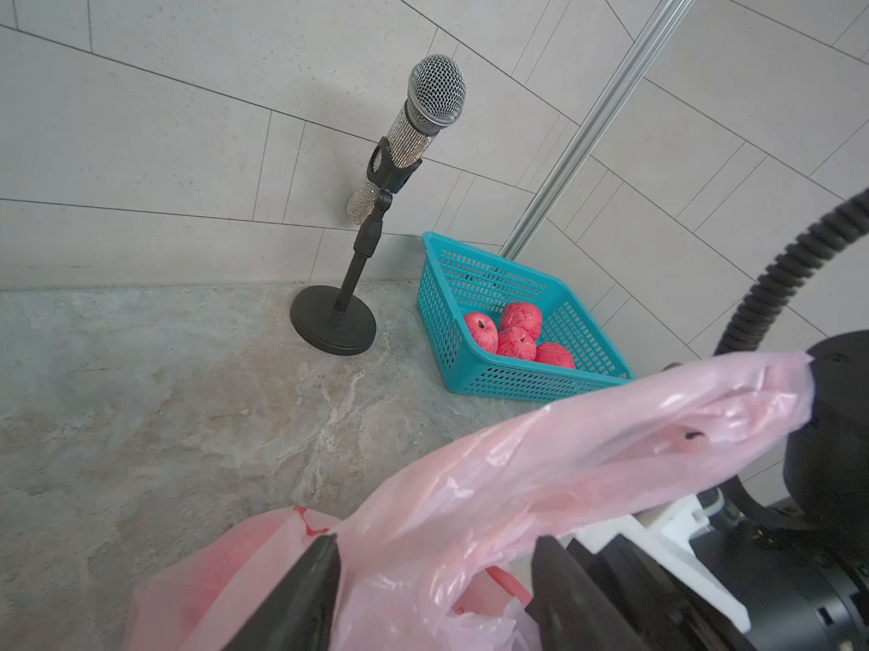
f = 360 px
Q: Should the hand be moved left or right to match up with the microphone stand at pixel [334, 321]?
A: Pretty sure it's left.
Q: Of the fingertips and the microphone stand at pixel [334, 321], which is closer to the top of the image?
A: The microphone stand at pixel [334, 321] is closer to the top edge than the fingertips.
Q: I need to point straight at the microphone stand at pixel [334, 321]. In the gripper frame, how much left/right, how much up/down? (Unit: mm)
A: The gripper should go 134 millimetres to the left and 105 millimetres down.
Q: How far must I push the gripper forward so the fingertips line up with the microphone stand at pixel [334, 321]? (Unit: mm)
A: Approximately 359 millimetres.
